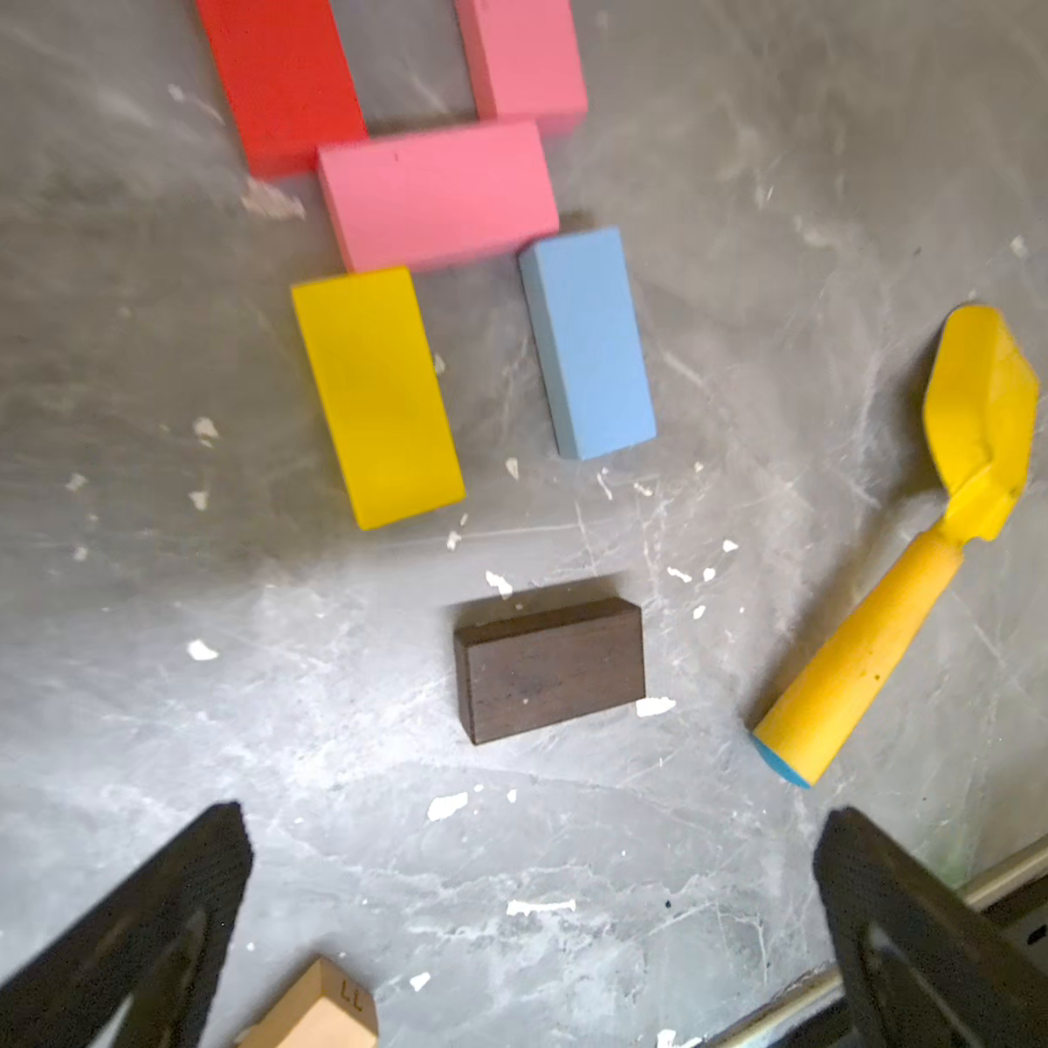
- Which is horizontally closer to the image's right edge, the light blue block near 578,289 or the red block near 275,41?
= the light blue block
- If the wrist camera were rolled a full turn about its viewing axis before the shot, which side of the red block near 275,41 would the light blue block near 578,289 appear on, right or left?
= right
